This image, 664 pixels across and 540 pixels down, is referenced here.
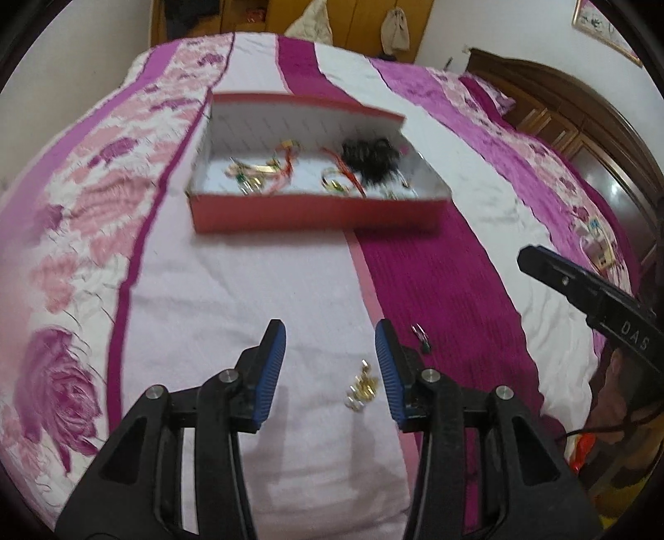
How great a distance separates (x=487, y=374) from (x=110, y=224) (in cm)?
40.3

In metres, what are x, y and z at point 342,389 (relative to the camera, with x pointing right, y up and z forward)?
(0.010, -0.086, 0.160)

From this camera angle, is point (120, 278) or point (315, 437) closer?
point (315, 437)

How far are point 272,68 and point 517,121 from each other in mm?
1349

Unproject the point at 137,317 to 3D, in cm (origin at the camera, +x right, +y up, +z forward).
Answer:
(-14.4, -4.0, 15.1)

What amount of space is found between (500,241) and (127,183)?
504mm

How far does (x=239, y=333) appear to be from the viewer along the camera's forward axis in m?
0.167

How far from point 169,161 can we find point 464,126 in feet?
2.970

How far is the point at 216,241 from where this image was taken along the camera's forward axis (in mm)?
210

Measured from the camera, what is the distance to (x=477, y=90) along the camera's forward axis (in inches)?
43.43

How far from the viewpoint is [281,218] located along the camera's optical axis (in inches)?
8.62

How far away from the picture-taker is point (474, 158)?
1.690 feet

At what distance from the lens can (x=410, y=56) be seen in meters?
1.955

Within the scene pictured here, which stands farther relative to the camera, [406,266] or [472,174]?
[472,174]

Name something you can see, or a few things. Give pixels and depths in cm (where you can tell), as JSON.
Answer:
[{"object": "bedspread", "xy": [250, 291], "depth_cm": 19.0}, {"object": "wooden headboard", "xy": [581, 121]}, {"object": "red box", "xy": [315, 214], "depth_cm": 22.3}, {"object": "green-bead earring", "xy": [421, 338], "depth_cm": 19.3}]

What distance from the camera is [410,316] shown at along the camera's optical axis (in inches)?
8.07

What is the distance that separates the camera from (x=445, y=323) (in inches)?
8.18

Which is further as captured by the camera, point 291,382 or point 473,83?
point 473,83
